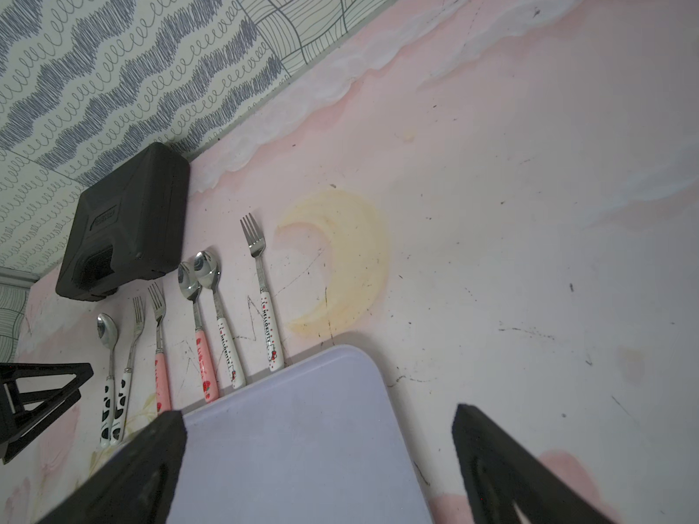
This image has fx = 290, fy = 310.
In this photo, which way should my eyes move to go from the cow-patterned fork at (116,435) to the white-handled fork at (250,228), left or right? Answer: right
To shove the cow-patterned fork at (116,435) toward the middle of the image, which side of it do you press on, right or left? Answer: left
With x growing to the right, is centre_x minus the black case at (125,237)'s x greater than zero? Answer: yes
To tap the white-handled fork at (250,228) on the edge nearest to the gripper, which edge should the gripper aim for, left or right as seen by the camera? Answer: right
